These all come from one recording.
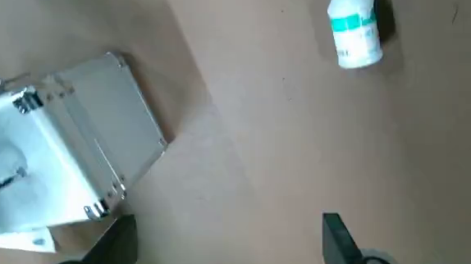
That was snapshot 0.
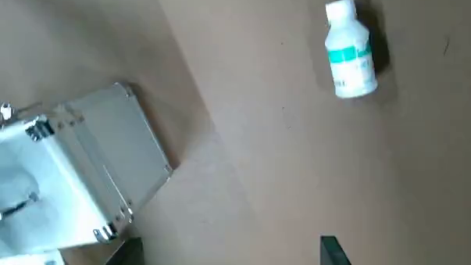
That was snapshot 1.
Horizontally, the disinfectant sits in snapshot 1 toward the right.
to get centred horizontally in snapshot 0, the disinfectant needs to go left.
